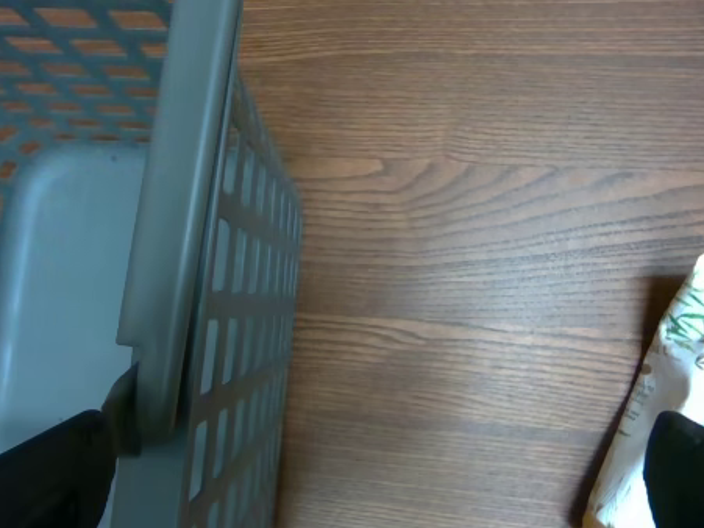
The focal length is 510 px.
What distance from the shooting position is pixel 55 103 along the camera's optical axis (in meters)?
0.329

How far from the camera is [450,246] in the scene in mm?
378

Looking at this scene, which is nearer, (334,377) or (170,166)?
(170,166)

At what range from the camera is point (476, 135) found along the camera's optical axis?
384mm

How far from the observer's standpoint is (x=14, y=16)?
240 millimetres

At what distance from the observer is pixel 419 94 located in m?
0.393

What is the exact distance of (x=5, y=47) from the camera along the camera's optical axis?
0.262 meters

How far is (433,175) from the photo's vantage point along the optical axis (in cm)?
38.5

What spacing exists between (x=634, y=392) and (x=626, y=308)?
0.059 meters

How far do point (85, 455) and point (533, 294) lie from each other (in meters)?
0.332

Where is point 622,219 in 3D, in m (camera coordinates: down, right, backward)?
(-0.033, 0.198, -0.363)

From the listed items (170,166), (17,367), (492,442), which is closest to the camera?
(170,166)

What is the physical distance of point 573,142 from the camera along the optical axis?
0.373 meters

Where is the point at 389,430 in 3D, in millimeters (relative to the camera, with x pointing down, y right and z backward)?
(122, 28, -371)

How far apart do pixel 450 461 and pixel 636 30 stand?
0.352 m

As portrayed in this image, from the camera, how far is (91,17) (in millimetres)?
238

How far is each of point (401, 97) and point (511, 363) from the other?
0.716 feet

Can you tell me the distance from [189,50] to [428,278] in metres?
0.275

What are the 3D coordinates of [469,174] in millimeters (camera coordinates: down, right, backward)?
(-68, 89, -382)

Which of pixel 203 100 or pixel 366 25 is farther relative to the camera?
pixel 366 25

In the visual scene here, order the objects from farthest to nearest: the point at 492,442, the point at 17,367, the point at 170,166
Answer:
the point at 17,367 → the point at 492,442 → the point at 170,166

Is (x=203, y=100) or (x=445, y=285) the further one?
(x=445, y=285)

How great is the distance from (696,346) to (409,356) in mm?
186
